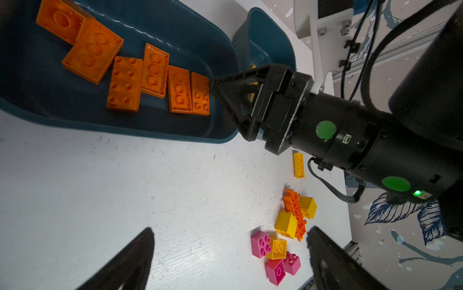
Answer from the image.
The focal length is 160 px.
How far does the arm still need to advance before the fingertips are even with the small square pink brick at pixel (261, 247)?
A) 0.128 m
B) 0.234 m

A

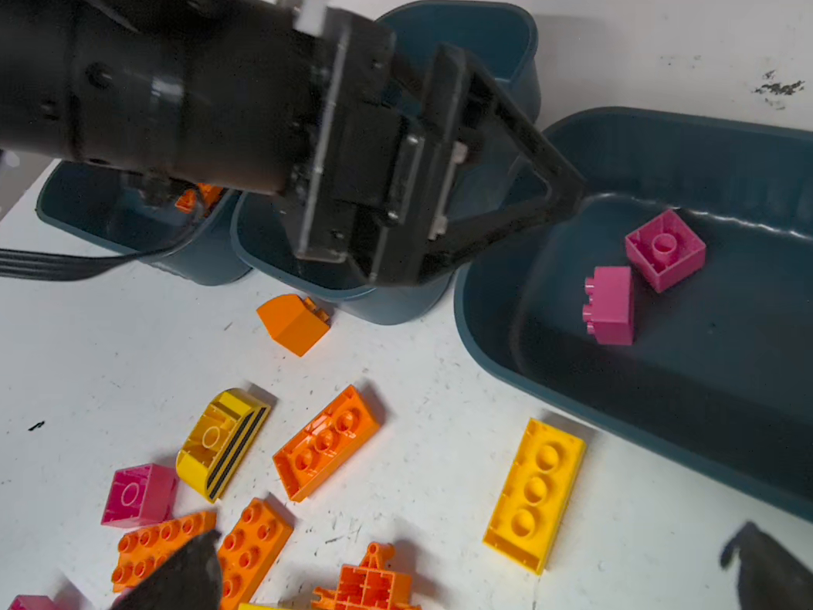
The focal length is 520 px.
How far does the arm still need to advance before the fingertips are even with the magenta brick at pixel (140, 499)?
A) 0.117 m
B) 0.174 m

B

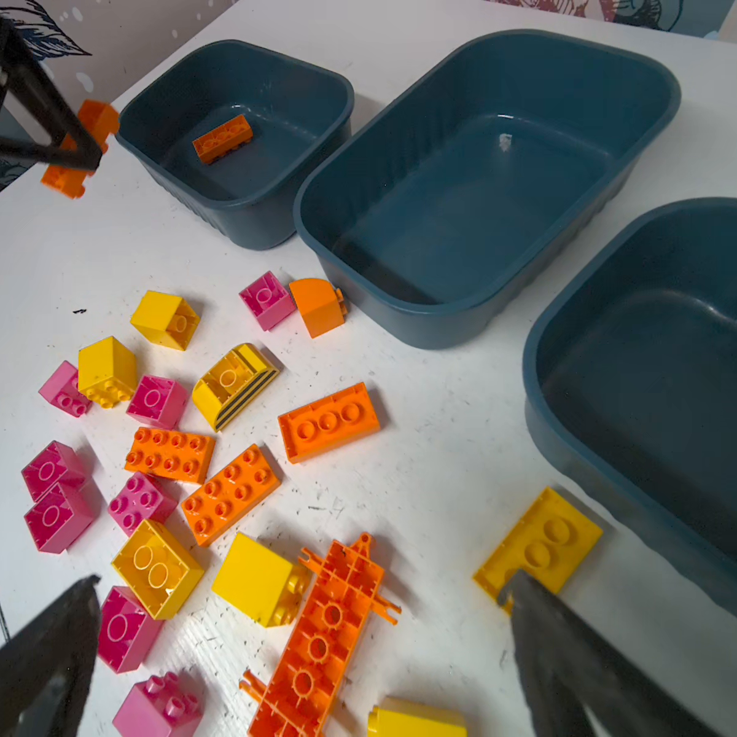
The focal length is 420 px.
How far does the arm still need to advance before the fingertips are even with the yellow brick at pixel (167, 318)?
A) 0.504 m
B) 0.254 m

B

